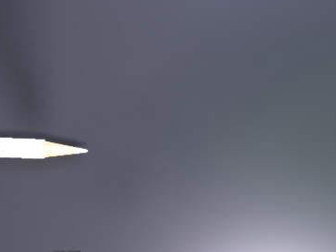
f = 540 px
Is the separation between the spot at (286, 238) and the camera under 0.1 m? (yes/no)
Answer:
no
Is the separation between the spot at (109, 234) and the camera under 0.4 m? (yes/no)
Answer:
yes
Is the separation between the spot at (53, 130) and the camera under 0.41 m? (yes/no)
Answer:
yes
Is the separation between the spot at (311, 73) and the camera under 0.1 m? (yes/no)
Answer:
no
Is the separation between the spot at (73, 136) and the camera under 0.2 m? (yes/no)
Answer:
no
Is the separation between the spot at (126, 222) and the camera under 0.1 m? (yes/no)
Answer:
no
